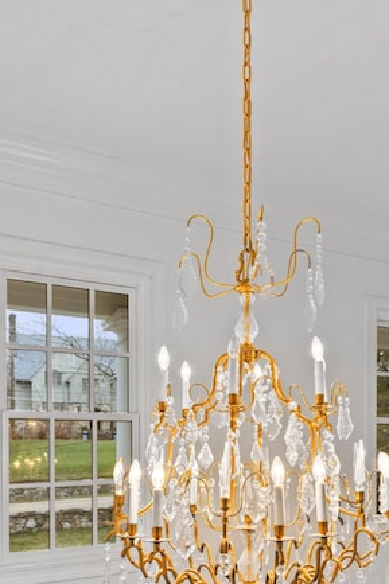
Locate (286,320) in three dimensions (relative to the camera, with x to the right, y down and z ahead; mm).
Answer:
(519, 173, 3960)

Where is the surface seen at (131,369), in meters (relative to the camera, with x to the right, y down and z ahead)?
(-0.31, 0.39, 3.46)

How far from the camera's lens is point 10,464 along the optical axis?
3.10 m

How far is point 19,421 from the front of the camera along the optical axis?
317cm

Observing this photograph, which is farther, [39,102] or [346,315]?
[346,315]

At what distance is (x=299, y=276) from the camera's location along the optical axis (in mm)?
4111

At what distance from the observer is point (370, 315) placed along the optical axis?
14.2 feet

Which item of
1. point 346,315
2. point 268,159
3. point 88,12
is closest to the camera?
point 88,12

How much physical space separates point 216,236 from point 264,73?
1.19 m

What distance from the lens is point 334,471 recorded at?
1.94 metres

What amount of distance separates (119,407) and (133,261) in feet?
2.38

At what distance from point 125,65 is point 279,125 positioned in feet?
2.56

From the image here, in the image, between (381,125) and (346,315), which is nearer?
(381,125)

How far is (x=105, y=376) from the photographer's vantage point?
344 cm

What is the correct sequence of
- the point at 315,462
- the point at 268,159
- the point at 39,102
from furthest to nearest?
the point at 268,159 > the point at 39,102 > the point at 315,462

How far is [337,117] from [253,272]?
4.58ft

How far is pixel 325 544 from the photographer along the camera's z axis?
168cm

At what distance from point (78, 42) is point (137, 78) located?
303 millimetres

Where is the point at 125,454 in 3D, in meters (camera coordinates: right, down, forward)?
(-0.34, 0.81, 3.42)

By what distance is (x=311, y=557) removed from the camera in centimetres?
176

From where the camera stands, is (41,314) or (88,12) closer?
(88,12)

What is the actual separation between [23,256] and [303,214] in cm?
171

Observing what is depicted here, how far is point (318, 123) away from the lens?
10.4ft
